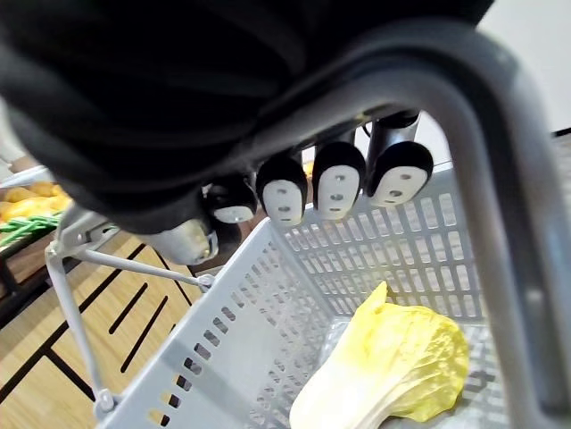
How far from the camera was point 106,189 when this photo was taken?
65 mm

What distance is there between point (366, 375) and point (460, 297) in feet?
0.416

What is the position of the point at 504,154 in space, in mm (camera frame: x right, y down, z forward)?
(35, -11, 41)

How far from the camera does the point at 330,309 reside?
0.375 m

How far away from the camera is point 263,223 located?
326 mm

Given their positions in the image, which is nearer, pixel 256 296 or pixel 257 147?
pixel 257 147

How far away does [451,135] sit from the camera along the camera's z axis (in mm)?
46

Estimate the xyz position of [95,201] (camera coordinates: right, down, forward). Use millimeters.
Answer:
(-47, -6, 68)

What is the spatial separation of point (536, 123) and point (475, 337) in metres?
0.314

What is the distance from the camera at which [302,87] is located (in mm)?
55

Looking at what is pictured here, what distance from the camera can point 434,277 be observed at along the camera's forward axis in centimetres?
27.1

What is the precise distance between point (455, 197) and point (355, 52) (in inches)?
8.68

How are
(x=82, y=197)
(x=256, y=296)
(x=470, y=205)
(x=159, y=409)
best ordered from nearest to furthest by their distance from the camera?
(x=470, y=205) → (x=82, y=197) → (x=159, y=409) → (x=256, y=296)

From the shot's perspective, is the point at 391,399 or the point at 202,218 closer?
the point at 202,218

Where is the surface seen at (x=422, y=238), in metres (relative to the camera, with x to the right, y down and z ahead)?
(0.136, 0.012, 0.255)

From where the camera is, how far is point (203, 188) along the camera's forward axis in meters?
0.092

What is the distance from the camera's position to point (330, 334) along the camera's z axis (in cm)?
36.1

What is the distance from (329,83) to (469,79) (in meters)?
0.024

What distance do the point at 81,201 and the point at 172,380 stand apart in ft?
0.657

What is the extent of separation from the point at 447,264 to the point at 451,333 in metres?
0.064

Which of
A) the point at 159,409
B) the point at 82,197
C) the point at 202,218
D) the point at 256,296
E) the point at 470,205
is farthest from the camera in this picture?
the point at 256,296

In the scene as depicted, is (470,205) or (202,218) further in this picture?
(202,218)

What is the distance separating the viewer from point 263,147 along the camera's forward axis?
0.066 meters
